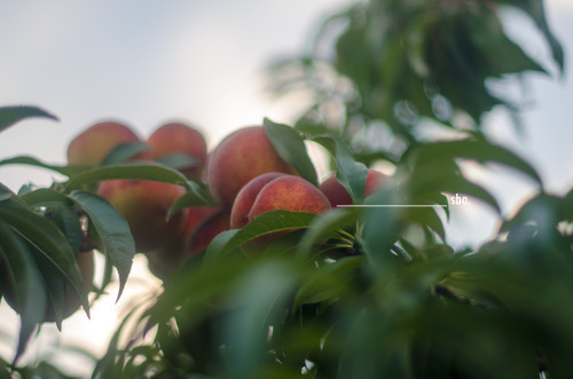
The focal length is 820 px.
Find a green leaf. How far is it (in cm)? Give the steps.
Position in the image: (128, 174)
Edges: (65, 184), (182, 174)
Size in pixels = √((182 - 65)² + (184 - 174)²) = 117 px
True size ≈ 9.0 cm
Depth = focal length × true size / size in pixels = 820 × 9.0 / 117 = 63.1 cm
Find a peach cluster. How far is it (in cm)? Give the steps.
Position in the image: (224, 176)
Edges: (68, 160), (375, 190)
Size in pixels = √((375 - 68)² + (190 - 160)²) = 308 px
True size ≈ 26.1 cm
Depth = focal length × true size / size in pixels = 820 × 26.1 / 308 = 69.5 cm
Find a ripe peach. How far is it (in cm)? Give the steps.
Position in the image: (242, 163)
Edges: (210, 188), (269, 141)
Size in pixels = √((269 - 210)² + (188 - 141)²) = 75 px
True size ≈ 6.2 cm
Depth = focal length × true size / size in pixels = 820 × 6.2 / 75 = 67.8 cm
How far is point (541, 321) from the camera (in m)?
0.407
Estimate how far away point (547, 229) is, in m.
0.436
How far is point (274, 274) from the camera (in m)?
0.431
